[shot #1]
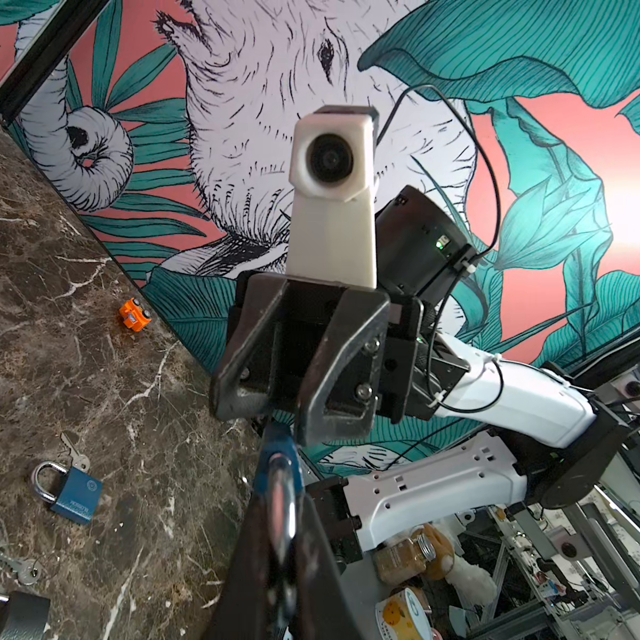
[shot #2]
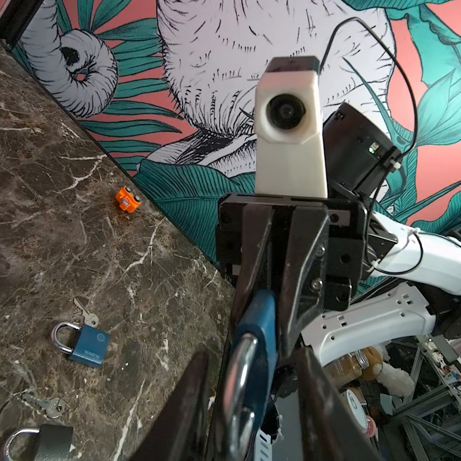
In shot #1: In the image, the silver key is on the left.
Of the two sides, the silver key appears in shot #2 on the left.
